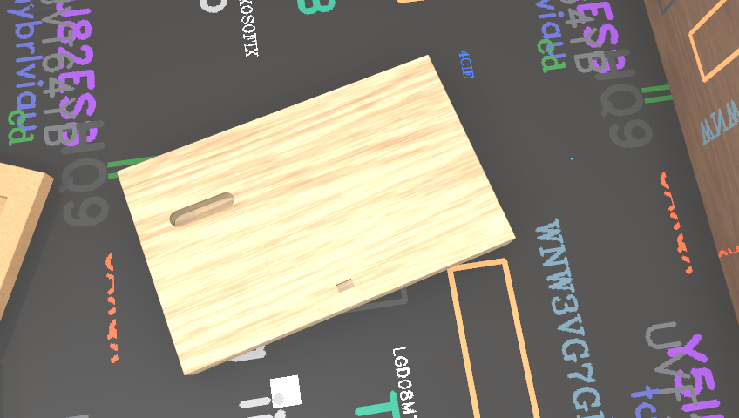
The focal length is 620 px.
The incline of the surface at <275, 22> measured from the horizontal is 0°.
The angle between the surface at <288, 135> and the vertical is 90°.
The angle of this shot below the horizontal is 76°.
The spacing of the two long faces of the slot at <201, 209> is 1.0 centimeters.
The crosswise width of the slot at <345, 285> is 0.5 centimeters.
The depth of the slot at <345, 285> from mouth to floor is 0.5 centimeters.
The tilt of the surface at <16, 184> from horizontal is 0°.
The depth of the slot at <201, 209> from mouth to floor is 1.1 centimeters.
